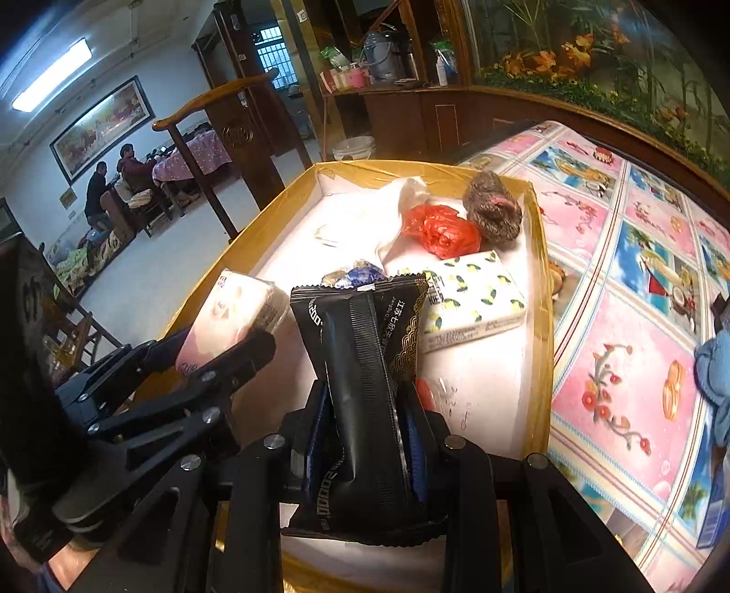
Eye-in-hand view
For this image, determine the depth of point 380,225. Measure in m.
~0.21 m
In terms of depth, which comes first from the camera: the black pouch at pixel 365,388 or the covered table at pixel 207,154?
the black pouch
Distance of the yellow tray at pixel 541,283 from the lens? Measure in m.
~0.15 m
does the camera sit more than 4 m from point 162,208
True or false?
false
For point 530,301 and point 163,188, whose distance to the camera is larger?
point 163,188
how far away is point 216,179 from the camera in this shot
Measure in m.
~2.99 m
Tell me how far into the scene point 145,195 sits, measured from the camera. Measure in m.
~2.35 m
